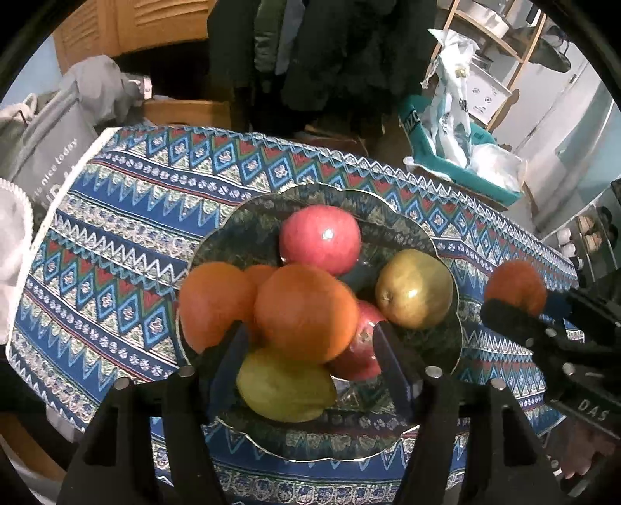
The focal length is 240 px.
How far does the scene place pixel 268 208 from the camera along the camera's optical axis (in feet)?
0.70

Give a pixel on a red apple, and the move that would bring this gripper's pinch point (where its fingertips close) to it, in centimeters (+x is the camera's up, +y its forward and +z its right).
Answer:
(320, 239), offset (5.2, 5.2, 0.9)

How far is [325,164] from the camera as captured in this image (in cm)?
28.1

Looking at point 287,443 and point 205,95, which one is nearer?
point 287,443

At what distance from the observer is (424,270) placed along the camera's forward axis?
170 mm

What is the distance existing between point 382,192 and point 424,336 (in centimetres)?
18.0

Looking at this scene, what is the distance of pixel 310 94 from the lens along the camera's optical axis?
15.18 inches

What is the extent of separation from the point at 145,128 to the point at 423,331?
442 millimetres

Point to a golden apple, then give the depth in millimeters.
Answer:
(415,289), 162 millimeters

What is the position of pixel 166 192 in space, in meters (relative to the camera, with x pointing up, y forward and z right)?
(0.083, 0.241, -0.172)

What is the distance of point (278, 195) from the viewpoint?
21.7cm

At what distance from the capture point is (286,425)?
0.567ft

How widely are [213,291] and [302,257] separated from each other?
78mm

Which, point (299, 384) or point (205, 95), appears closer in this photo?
point (299, 384)

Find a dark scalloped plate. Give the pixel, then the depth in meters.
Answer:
[392,218], 0.229 meters

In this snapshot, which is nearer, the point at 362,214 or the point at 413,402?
the point at 413,402

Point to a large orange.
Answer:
(307, 313)

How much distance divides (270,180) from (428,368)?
0.831 ft

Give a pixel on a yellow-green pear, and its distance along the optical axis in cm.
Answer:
(285, 389), 13.9 cm

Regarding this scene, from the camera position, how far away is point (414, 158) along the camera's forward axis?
43.6 centimetres

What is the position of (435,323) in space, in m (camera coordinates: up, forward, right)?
(-0.051, 0.173, 0.105)

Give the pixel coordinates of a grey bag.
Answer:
(51, 155)

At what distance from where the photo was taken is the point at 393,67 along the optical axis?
0.36 metres
